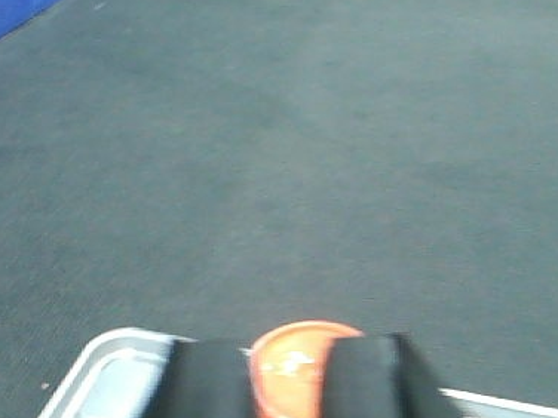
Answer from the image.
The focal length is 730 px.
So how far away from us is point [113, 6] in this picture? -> About 71.7 cm from the camera.
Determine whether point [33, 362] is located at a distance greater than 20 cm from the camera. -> Yes.
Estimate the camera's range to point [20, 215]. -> 42.8 cm or so.
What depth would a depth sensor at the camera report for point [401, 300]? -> It's roughly 37.4 cm from the lens.
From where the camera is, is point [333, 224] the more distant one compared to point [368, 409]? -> Yes.
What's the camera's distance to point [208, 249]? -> Approximately 40.5 cm.
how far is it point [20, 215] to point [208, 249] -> It comes to 11.5 cm.
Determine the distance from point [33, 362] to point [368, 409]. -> Approximately 27.9 cm.
